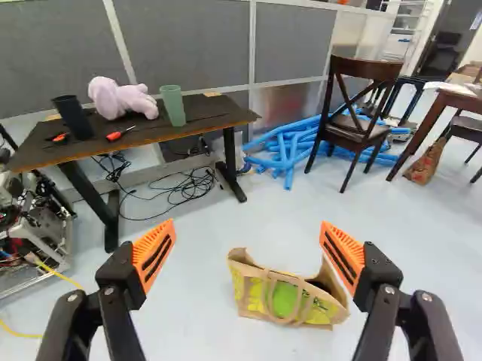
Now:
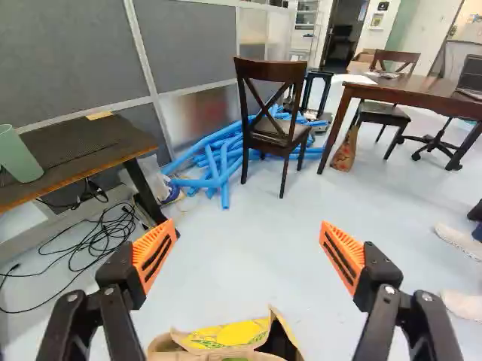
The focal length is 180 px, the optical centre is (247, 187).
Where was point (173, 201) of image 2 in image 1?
[245, 173]
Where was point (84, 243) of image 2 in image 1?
[179, 187]
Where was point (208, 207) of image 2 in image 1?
[272, 185]
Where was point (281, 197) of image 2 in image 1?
[341, 192]
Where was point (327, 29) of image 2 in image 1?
[429, 35]
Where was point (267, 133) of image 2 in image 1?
[344, 127]
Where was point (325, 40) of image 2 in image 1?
[425, 47]
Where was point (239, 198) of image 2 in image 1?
[301, 184]
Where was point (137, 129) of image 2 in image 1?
[240, 106]
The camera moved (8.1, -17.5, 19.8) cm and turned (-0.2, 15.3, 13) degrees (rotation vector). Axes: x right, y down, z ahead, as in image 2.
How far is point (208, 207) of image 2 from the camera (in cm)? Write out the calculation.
Match in image 1: (272, 185)
Lens distortion: small
Without the rotation = (272, 185) rotated by (0.2, -15.3, -13) degrees = (223, 184)
Parallax in y = 184 − 207 = -23 px
Pixels from centre = 184 − 187 = -3 px
Depth = (focal length × move down − pixels from centre × move ahead) ÷ parallax = (180 × (-17.5) − (-3) × 19.8) ÷ (-23) = (-3150 − (-59.4)) ÷ (-23) = -3090.6 ÷ (-23) = 134.4 cm
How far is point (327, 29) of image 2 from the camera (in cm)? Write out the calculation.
Match in image 1: (429, 35)
Lens distortion: too large to triangulate
Depth by eye ≈ 636.1 cm
